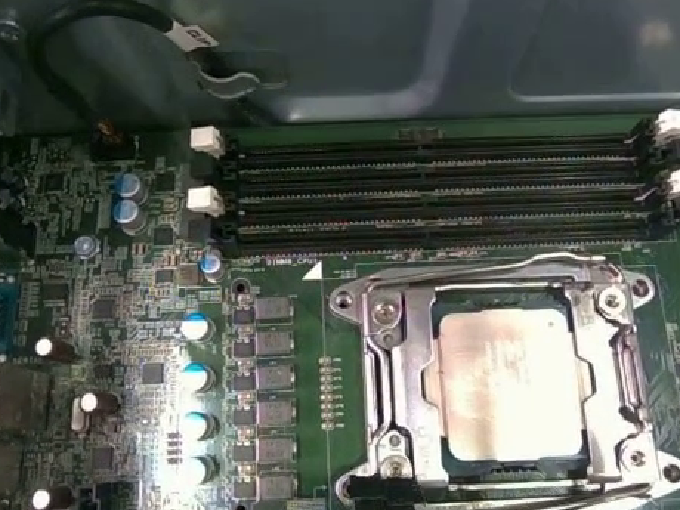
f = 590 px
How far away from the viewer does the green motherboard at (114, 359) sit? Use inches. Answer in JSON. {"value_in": 7.2}
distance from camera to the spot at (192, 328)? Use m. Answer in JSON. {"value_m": 0.177}
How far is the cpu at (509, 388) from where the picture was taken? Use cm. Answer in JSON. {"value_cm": 17.0}
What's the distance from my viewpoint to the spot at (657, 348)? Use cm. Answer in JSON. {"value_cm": 18.1}
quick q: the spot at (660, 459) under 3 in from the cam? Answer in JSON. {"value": false}
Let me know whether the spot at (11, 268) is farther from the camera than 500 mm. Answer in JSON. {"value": false}
